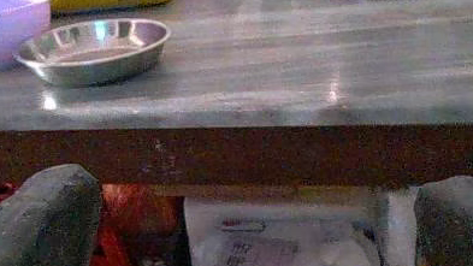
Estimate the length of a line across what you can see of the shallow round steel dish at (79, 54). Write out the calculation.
Actual size ≈ 13.7 cm
Opposite edges: (20, 63), (164, 42)
Apparent size = √((164 - 20)² + (63 - 42)²) = 146 px
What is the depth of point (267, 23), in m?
0.606
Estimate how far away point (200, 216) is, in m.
1.032
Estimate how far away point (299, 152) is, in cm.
41.0
